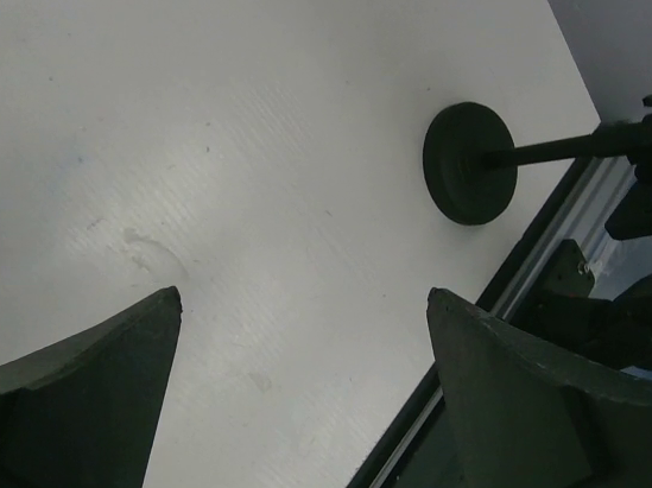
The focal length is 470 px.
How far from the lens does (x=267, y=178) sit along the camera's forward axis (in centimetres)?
32.6

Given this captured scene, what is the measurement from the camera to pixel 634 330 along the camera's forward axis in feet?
1.22

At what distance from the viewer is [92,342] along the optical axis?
0.319ft

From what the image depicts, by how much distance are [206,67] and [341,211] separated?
141 mm

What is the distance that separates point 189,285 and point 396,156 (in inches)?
7.89

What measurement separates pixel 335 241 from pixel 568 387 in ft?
0.94

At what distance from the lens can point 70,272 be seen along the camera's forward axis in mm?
258

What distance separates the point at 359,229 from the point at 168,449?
0.671ft

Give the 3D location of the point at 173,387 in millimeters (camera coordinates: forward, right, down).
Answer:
(288, -96, 90)

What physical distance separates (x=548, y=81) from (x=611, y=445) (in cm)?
53.2

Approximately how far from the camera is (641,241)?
2.010 ft

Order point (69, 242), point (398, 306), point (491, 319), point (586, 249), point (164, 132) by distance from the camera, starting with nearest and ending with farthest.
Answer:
1. point (491, 319)
2. point (69, 242)
3. point (164, 132)
4. point (398, 306)
5. point (586, 249)

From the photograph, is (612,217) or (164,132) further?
(612,217)

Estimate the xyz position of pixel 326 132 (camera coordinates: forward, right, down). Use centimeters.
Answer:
(35.3, 0.0, -8.4)

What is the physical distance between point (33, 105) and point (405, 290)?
0.29 m

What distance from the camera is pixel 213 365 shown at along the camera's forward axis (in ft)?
0.99

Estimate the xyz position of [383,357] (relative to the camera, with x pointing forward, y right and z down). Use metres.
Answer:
(0.380, 0.046, 0.093)

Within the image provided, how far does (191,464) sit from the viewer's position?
294 millimetres

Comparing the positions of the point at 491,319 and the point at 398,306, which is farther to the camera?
the point at 398,306

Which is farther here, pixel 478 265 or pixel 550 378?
pixel 478 265

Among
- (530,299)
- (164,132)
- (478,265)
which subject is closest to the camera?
(164,132)

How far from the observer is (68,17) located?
0.26 metres

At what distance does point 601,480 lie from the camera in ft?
0.21
